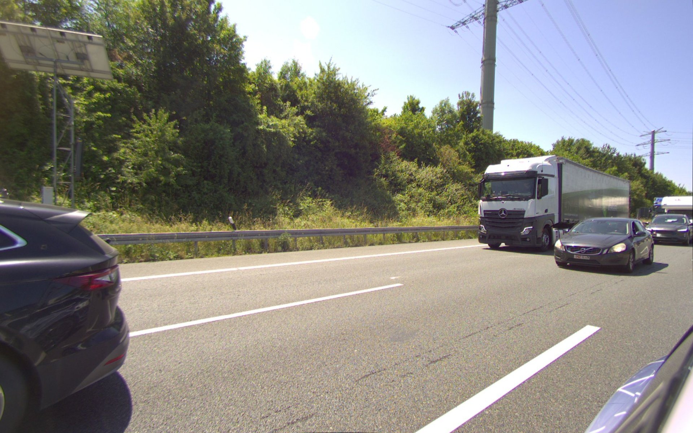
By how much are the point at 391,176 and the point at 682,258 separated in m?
18.3

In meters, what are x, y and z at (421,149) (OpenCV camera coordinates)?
(7.64, -5.76, 34.25)

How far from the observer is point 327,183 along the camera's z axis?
22.7 metres

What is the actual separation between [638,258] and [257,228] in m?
12.2

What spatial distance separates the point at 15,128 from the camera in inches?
513

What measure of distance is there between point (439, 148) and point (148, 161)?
86.1 feet

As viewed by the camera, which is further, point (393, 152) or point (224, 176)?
point (393, 152)

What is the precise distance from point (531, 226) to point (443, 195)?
15375 millimetres

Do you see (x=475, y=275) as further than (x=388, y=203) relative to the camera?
No

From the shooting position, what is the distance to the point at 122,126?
18047 millimetres

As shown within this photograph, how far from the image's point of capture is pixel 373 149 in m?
31.6

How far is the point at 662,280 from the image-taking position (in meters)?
8.20

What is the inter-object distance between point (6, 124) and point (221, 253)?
9403mm

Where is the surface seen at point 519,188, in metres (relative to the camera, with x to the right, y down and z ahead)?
(8.24, -1.04, 16.61)

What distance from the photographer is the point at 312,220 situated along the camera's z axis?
16.4m

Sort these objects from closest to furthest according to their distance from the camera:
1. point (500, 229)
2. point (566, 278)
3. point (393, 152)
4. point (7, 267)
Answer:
point (7, 267)
point (566, 278)
point (500, 229)
point (393, 152)

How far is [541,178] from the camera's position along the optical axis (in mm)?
15733

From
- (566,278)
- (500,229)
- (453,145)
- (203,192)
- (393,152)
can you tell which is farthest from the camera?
(453,145)

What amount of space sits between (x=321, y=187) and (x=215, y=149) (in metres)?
6.72

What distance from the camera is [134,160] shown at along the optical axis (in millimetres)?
14478

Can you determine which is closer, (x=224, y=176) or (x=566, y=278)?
(x=566, y=278)

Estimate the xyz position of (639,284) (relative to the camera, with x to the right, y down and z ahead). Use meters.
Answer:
(6.42, 1.51, 7.73)

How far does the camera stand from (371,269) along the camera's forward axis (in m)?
9.30
